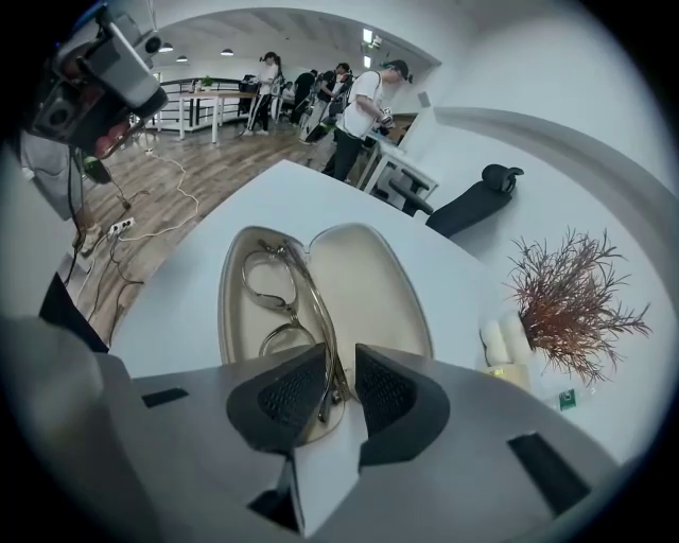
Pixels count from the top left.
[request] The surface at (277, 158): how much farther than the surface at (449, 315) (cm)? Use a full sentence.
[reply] With the surface at (449, 315) set to zero depth, the surface at (277, 158) sits at 162.3 cm.
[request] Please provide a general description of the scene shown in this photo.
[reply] A gripper with dark textured pads is positioned over an open case containing a pair of eyeglasses on a white table. A reddish-brown plant and a black chair are to the right, while cables lie on the floor to the left. Several people are standing in the background of a bright room with white walls.
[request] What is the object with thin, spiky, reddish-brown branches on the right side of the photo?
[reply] A decorative plant
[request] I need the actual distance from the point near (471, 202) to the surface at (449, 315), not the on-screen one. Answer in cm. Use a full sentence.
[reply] The actual distance between the point near (471, 202) and the surface at (449, 315) is close to 87.8 cm.
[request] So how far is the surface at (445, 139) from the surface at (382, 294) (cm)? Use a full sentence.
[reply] Between the surface at (445, 139) and the surface at (382, 294), the distance is 209.8 cm.
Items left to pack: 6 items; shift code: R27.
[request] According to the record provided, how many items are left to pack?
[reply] There are 6 items left to pack.
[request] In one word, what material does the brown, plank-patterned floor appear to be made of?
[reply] Wood
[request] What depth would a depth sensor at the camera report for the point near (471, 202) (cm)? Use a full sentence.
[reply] The distance between the lens and the point near (471, 202) is 71.7 cm.
